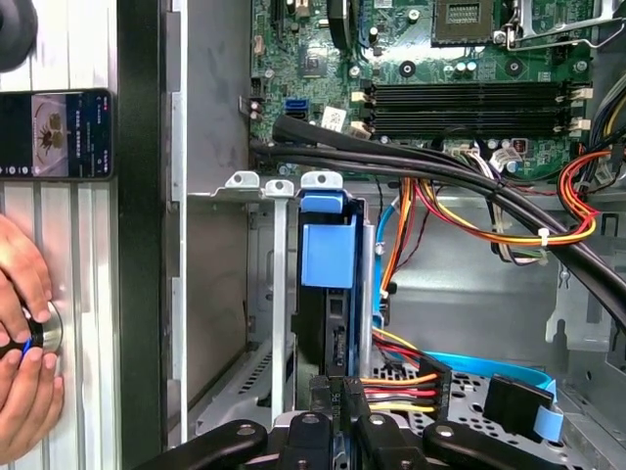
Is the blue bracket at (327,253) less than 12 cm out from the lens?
No.
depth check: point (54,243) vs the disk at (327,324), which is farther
Point (54,243).
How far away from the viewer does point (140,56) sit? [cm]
15.3 cm.
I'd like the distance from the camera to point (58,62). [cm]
35.0 cm.
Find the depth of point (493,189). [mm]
226 mm.
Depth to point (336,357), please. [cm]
17.0 cm.
